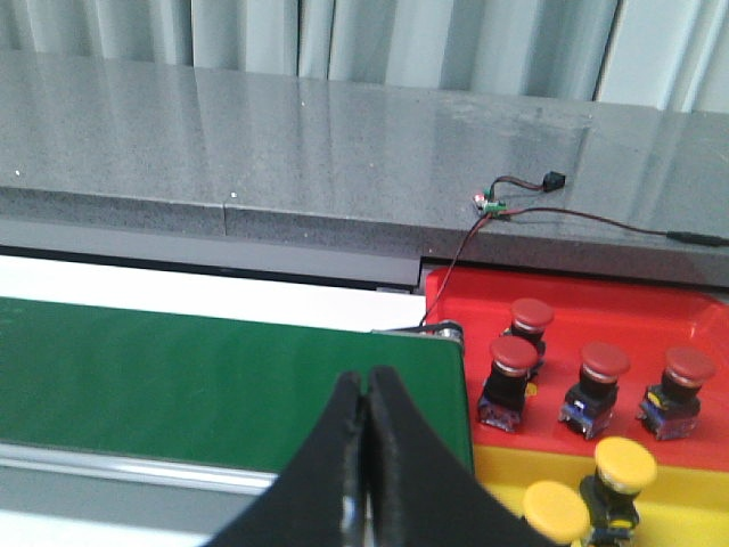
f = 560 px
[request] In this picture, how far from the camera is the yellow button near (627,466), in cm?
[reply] About 35.3 centimetres from the camera.
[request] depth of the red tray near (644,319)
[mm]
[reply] 614 millimetres, roughly.
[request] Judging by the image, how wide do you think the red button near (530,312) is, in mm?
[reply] Around 36 millimetres across.
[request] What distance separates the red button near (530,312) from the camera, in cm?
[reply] Approximately 49.0 centimetres.
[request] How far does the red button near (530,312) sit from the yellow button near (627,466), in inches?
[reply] Around 6.4 inches, point to point.
